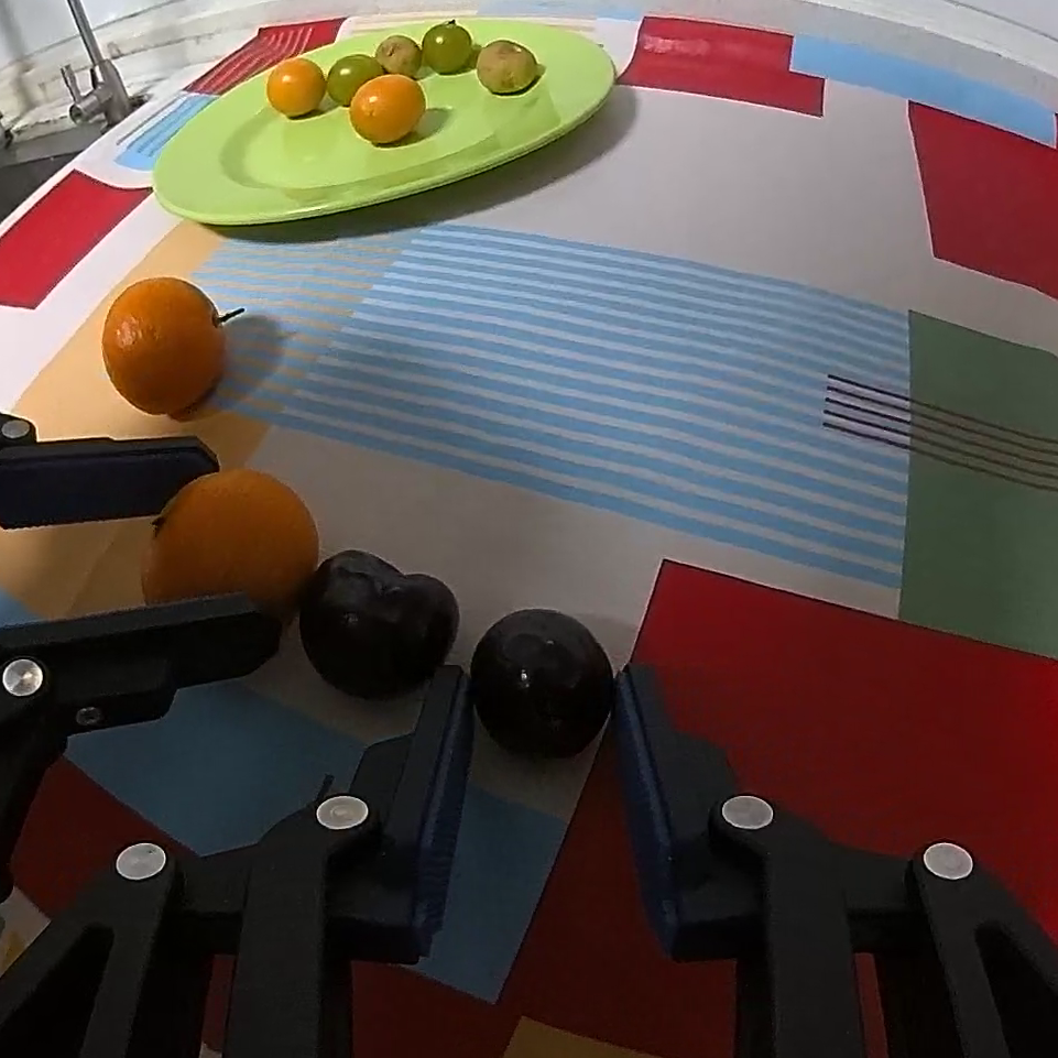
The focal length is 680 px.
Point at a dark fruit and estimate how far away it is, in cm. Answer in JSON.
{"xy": [541, 676], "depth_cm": 10.8}
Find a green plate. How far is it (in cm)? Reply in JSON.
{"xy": [241, 164], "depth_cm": 26.3}
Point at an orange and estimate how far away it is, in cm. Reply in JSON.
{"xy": [235, 532], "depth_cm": 11.7}
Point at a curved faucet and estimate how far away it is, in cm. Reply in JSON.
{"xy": [106, 95], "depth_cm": 37.5}
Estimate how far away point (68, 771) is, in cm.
12.6
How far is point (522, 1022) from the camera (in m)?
0.097
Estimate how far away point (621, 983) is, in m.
0.100
